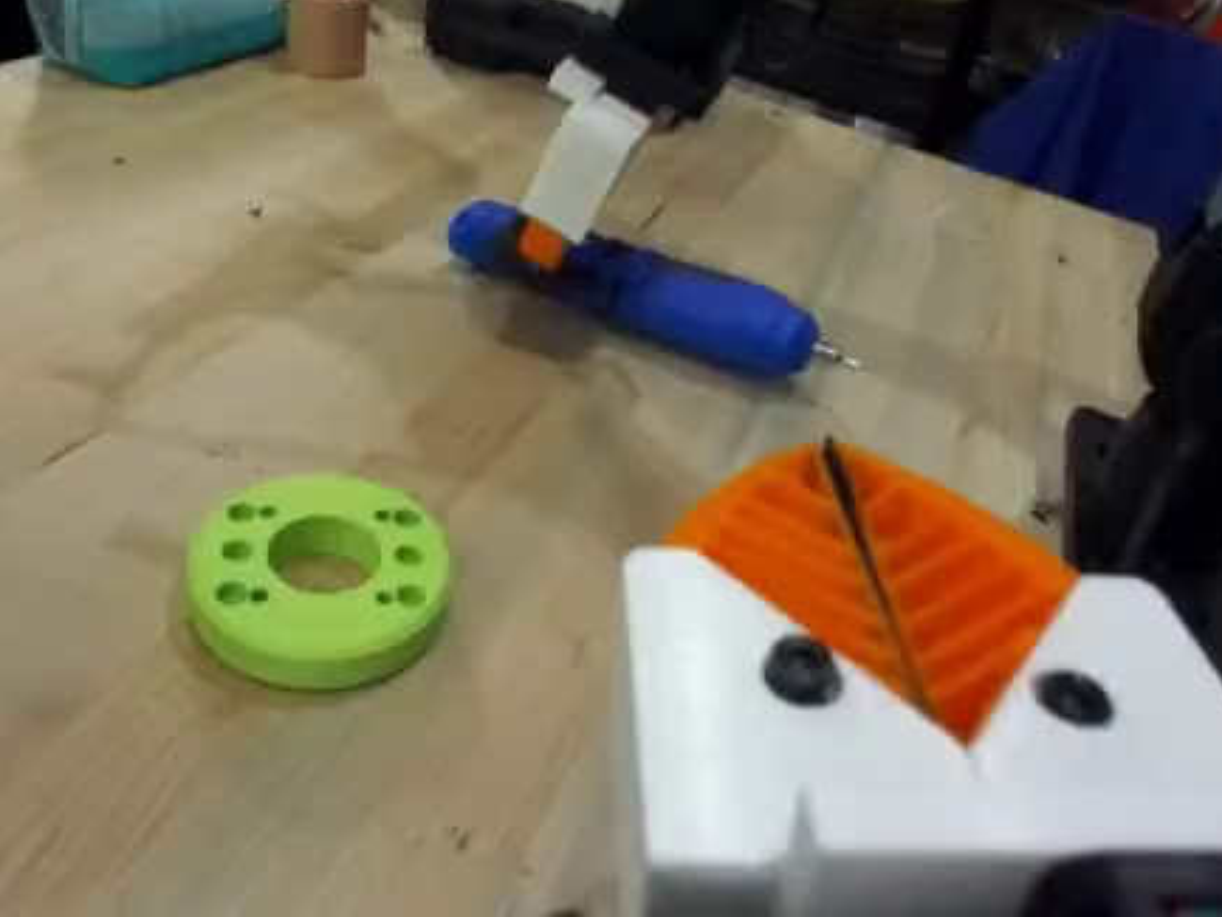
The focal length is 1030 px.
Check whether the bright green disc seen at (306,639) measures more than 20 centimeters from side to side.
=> no
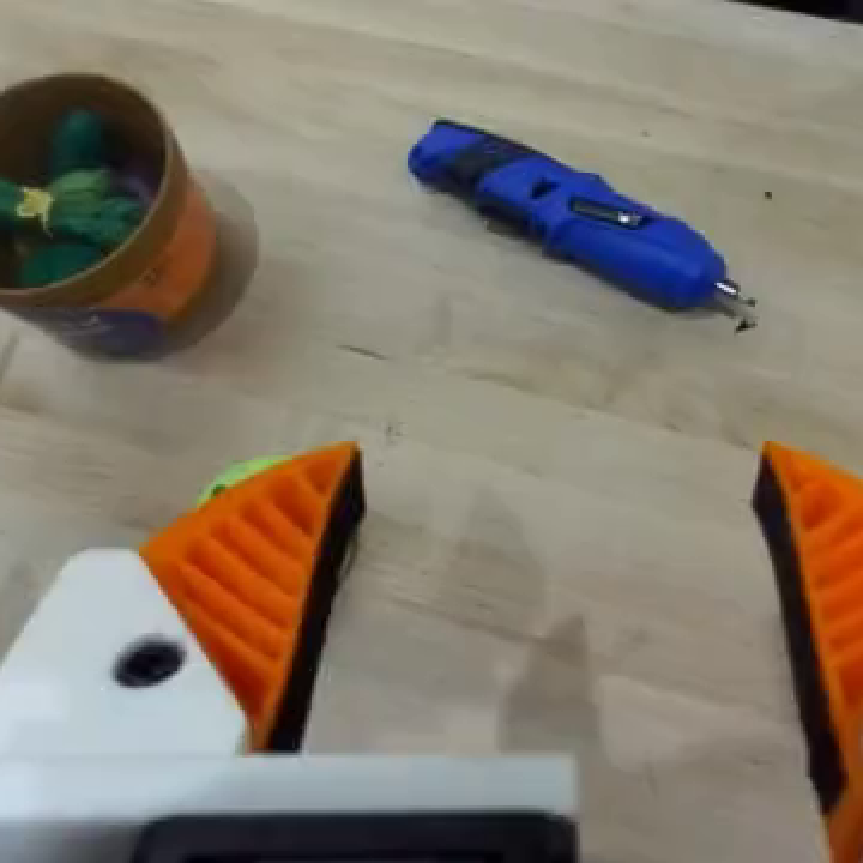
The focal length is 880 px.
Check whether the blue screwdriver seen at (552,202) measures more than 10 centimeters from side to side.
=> no
